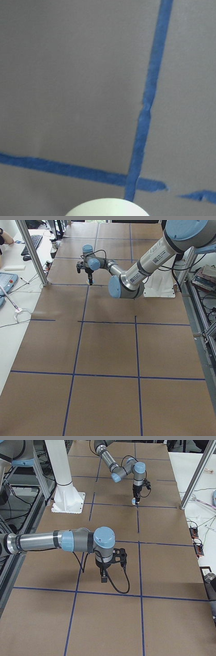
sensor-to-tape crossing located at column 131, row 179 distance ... 20.1 centimetres.
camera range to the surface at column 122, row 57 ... 19.7 centimetres.
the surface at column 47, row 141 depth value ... 18.9 centimetres.
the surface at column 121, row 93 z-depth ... 19.7 centimetres.
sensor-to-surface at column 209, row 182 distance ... 20.4 centimetres.
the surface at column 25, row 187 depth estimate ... 19.1 centimetres.
